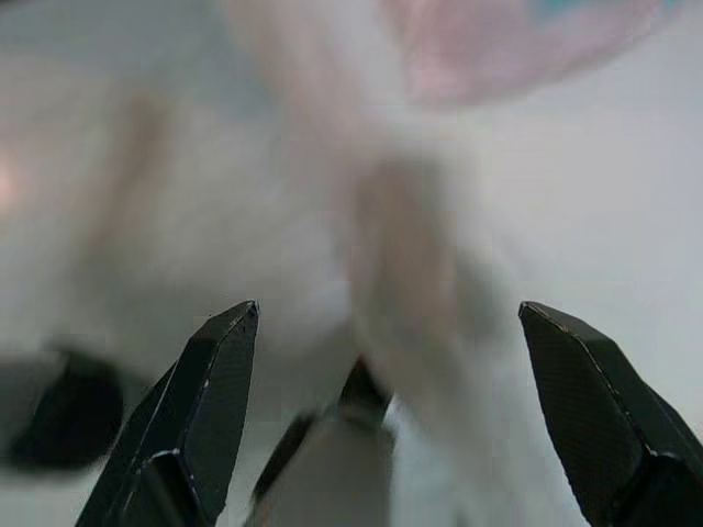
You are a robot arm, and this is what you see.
What's the z-distance of the spot at pixel (204, 490) from the camera?
Answer:
75 mm
between the spot at pixel (213, 389) and the spot at pixel (182, 32) which is further from camera
Answer:
The spot at pixel (182, 32)
From the spot at pixel (182, 32), how far is the spot at pixel (123, 186)?
Answer:
285 mm
Between the spot at pixel (186, 372) and the spot at pixel (204, 490), how far is it?
Answer:
20 mm
Estimate the distance from the camera to the spot at pixel (116, 205).
Answer:
717 mm
Estimate the camera's range to the spot at pixel (229, 356).
Answer:
99 mm
Depth reading at the spot at pixel (123, 186)?
Answer:
722 mm
How far apart are the spot at pixel (116, 205) and the spot at pixel (229, 356) in real space, point to point?
Answer:
720 mm
